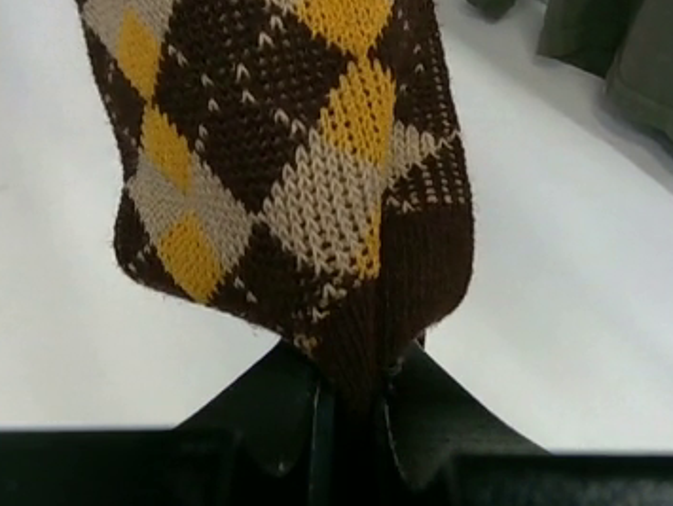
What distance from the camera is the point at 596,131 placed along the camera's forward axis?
53.8cm

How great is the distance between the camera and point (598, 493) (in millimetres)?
33

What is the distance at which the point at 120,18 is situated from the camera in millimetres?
103

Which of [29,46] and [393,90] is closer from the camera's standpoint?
[393,90]

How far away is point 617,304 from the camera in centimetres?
44.5

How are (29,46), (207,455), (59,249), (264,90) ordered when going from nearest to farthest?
(207,455), (264,90), (59,249), (29,46)

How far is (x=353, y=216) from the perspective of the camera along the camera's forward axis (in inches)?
3.63

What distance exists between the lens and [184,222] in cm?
10.2

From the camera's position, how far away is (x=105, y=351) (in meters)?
0.400

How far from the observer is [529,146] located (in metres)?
0.522

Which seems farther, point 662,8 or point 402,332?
point 662,8

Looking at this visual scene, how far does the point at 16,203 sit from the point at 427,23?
413 millimetres

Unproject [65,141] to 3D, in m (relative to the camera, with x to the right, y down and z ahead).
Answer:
(-0.181, -0.075, 0.490)

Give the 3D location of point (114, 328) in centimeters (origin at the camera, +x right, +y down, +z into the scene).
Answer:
(-12.1, 4.1, 40.9)

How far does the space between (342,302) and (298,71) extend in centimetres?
2.9

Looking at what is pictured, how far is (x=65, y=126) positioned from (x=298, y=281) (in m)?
0.453

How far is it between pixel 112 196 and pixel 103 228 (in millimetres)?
27

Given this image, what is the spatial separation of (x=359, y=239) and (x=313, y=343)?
0.014 m

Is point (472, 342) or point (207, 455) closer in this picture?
point (207, 455)

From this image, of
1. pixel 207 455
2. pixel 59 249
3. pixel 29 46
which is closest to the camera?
pixel 207 455

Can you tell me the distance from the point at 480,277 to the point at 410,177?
0.360m

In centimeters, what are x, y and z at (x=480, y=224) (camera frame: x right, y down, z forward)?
(9.2, -1.9, 47.5)

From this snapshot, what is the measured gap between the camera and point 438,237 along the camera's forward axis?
0.100 metres
